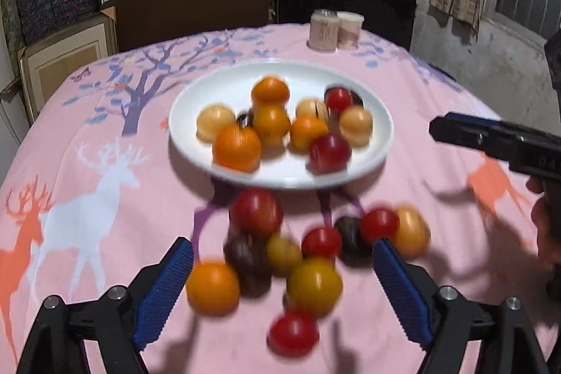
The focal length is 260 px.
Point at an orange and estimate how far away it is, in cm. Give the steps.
Location: (236, 148)
Endpoints: (214, 142), (260, 152)
Apparent size = sqrt((260 - 214)**2 + (152 - 142)**2) = 47 px
Actual size ~ 4.3 cm
Distance from the camera = focal length * actual size / apparent size = 260 * 4.3 / 47 = 23.8 cm
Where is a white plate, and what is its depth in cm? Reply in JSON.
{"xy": [229, 86], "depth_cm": 34.3}
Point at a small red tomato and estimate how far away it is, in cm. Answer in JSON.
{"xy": [294, 335], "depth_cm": 12.8}
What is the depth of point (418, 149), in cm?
29.1
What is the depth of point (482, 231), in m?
0.20
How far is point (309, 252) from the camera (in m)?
0.17
